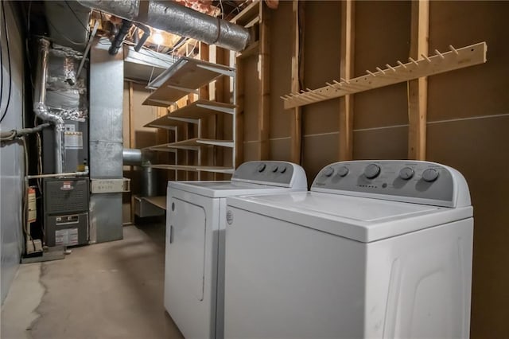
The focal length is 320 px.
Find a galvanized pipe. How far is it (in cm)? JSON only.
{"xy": [43, 108], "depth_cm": 319.9}
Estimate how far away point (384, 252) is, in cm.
105.7
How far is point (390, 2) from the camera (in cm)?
186.3
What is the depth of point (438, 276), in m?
1.246
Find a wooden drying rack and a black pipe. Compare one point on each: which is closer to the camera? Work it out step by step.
Wooden drying rack: pixel (392, 74), depth ≈ 172.1 cm
Black pipe: pixel (120, 37), depth ≈ 311.8 cm
Compare the depths: 172.1 < 311.8
Closer to the camera: wooden drying rack
